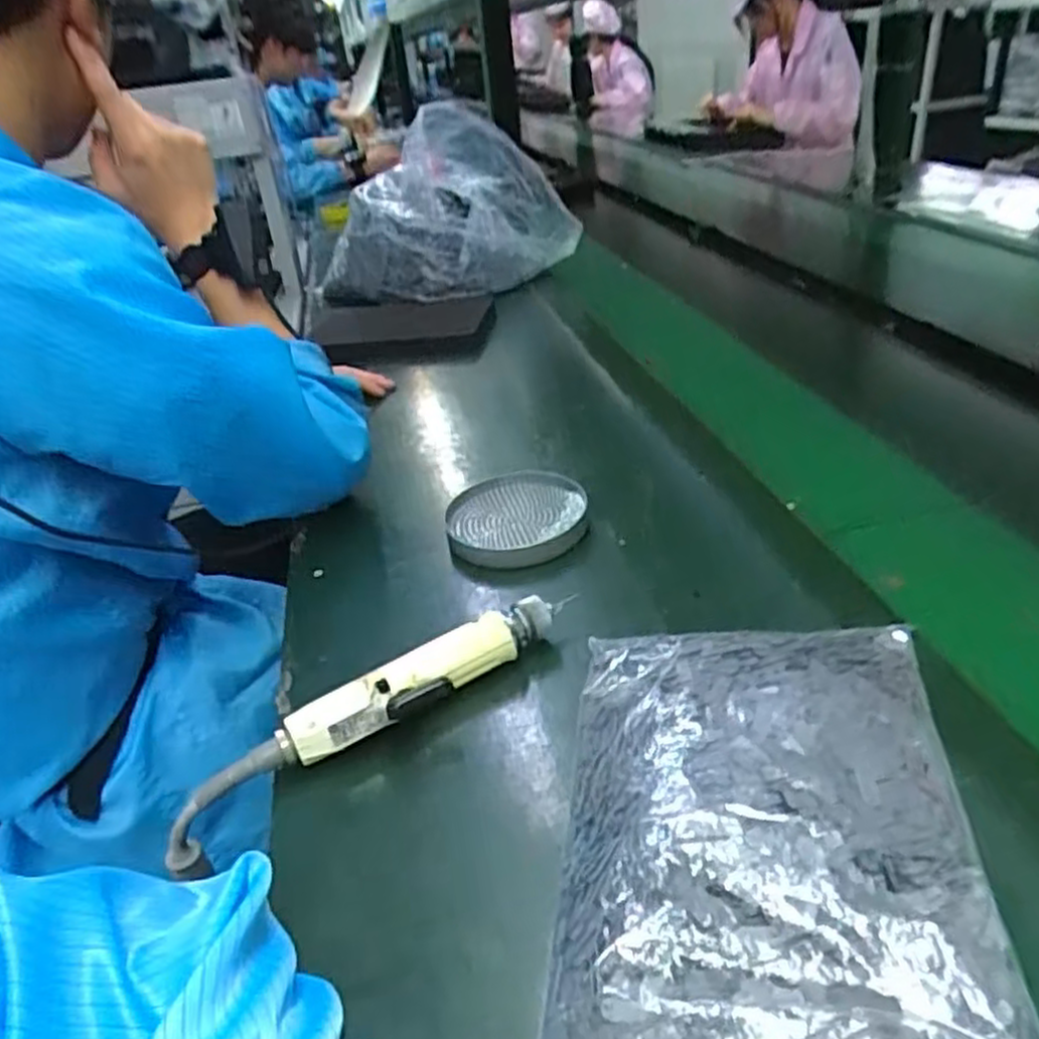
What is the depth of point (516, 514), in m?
0.62
